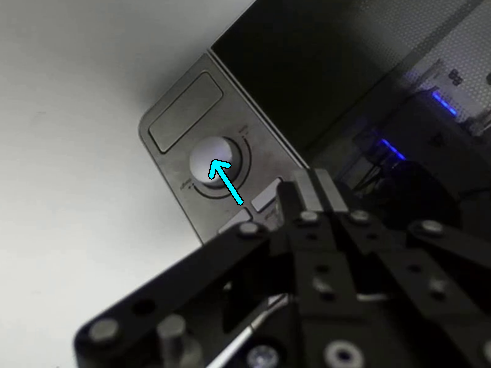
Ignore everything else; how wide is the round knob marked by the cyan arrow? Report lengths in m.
0.033
